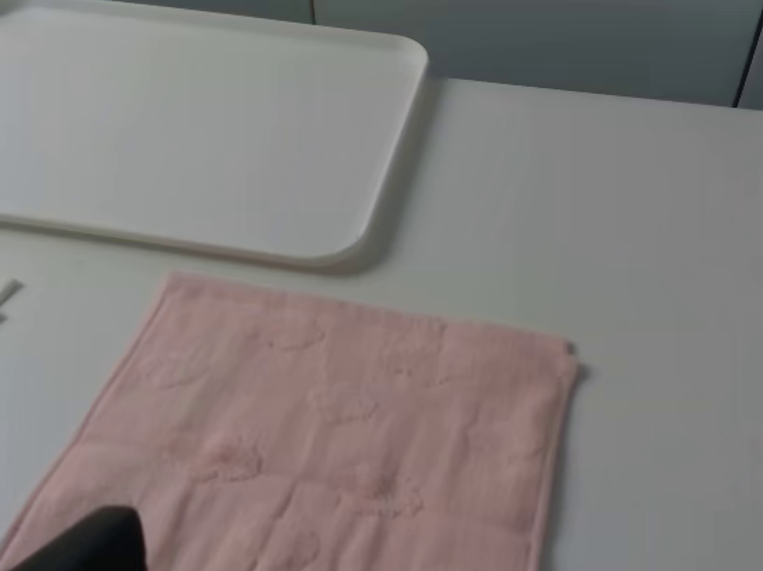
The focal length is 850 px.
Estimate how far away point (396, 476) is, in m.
0.412
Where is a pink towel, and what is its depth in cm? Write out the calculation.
Position in the image: (338, 463)
Endpoints: (73, 443), (544, 520)
Size in pixels = √((544 − 73)² + (520 − 443)²) = 477 px
Actual size ≈ 23.1 cm
Distance from the camera = focal length × actual size / size in pixels = 850 × 23.1 / 477 = 41.2 cm
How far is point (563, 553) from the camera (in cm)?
39.4
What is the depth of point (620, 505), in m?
0.410
